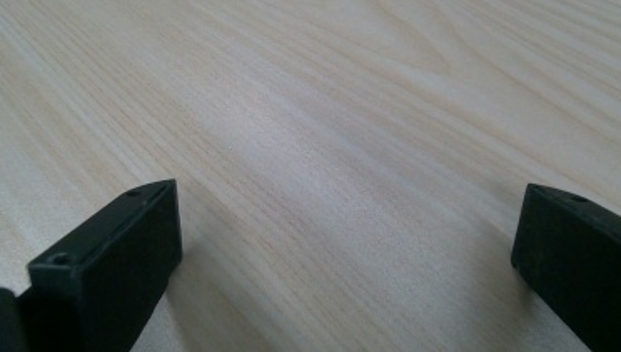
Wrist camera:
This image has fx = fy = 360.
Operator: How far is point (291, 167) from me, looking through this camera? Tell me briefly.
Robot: Roughly 11.2 cm.
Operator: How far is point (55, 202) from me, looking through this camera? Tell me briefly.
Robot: Roughly 10.7 cm.
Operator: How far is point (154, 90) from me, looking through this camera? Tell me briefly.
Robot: Roughly 12.5 cm.
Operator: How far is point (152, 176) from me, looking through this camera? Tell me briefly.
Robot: Roughly 11.0 cm.
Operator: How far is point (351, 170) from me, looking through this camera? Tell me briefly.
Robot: Roughly 11.1 cm.
